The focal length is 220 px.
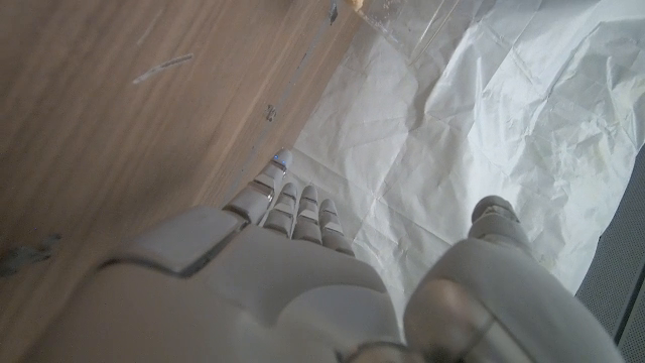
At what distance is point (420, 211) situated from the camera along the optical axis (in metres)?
0.574

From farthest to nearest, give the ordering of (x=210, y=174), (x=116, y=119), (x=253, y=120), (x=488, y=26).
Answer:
(x=488, y=26)
(x=253, y=120)
(x=210, y=174)
(x=116, y=119)

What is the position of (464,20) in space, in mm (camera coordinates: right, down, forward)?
(338, -383, 550)

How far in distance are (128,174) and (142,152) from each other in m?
0.015

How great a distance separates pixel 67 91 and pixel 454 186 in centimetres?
63.5

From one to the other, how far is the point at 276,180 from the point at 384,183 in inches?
18.74

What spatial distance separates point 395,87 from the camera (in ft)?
1.907

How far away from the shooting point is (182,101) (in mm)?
145

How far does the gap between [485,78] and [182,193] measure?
0.706m

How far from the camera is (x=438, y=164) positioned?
0.570m

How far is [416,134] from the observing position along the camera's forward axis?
1.903 feet

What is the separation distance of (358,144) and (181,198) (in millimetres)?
443

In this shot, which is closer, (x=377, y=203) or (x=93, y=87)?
(x=93, y=87)

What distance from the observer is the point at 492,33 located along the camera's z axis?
555mm

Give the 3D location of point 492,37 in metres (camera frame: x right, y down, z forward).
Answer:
(0.412, -0.348, 0.557)

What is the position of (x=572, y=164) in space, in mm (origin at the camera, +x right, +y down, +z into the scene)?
(673, -62, 612)

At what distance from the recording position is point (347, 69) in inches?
23.01

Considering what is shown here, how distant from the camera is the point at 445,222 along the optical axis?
564 mm

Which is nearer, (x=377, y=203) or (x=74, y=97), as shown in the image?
(x=74, y=97)

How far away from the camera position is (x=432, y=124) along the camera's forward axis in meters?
0.573

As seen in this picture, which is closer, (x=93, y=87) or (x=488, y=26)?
(x=93, y=87)

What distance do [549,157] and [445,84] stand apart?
13.91 inches

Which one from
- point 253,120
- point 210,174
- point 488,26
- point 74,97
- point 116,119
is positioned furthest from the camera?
point 488,26
